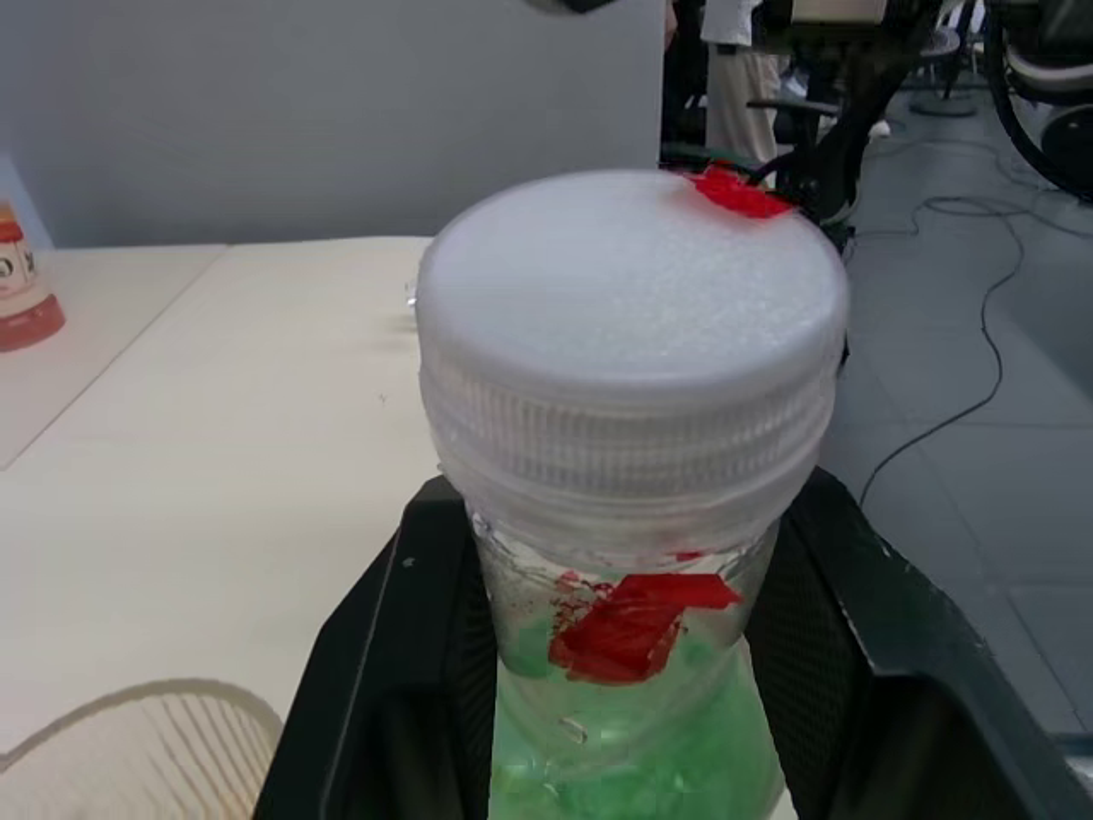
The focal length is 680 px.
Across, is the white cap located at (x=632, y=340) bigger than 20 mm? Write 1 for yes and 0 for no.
1
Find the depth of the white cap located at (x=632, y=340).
Roughly 0.05 m.
